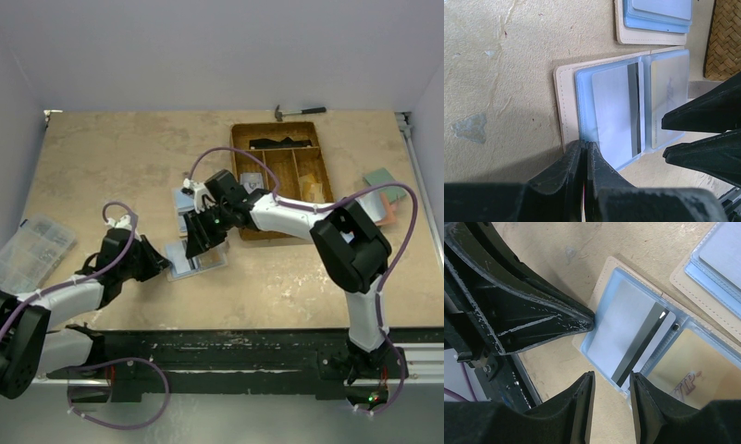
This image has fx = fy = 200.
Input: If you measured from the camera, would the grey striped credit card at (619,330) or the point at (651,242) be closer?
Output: the point at (651,242)
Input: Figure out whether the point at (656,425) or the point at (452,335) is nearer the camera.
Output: the point at (656,425)
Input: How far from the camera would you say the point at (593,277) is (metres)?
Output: approximately 0.197 m
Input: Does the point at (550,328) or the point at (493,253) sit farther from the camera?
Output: the point at (550,328)
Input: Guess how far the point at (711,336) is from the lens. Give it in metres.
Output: approximately 0.134 m
